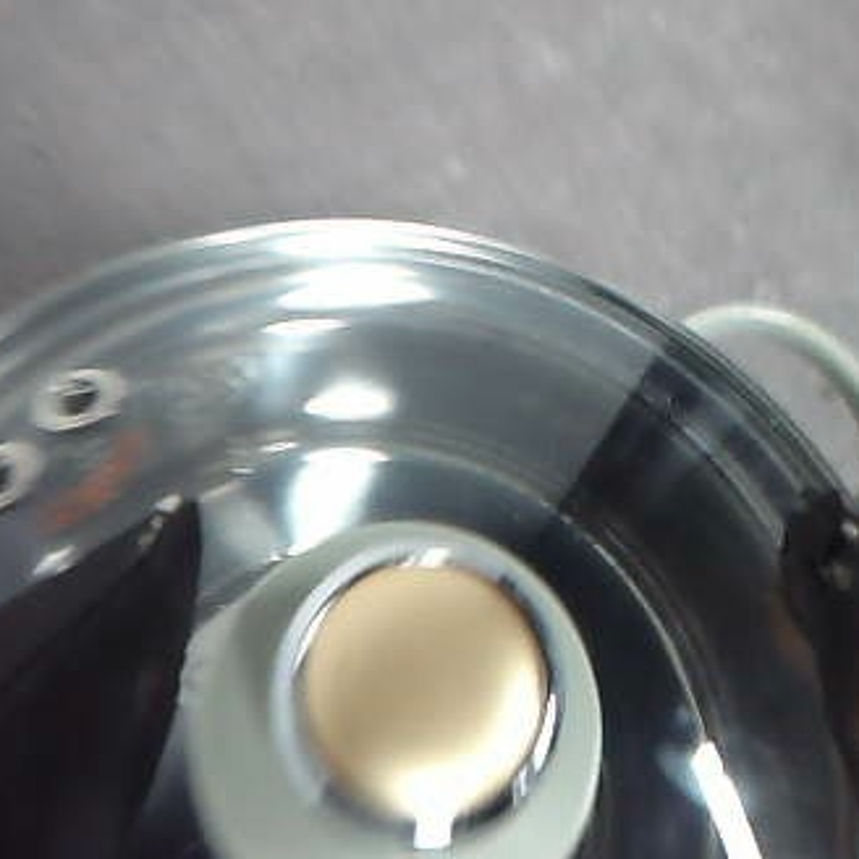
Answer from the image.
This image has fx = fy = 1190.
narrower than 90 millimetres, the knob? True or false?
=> True.
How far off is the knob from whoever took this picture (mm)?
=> 186 millimetres.
